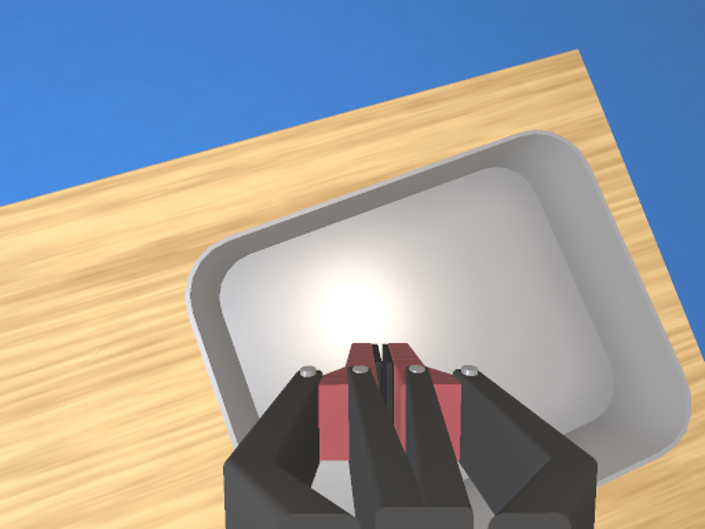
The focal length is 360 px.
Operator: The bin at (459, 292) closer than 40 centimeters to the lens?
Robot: Yes.
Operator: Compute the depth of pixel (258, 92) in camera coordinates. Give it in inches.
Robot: 38.0 inches from the camera.
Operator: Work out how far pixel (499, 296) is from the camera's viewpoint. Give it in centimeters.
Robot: 32.1 centimeters or so.
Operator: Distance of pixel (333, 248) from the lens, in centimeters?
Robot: Maybe 31.7 centimeters.
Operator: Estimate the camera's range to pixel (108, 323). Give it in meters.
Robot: Looks like 0.301 meters.
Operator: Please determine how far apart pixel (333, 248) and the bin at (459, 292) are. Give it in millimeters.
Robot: Around 117 millimeters, point to point.
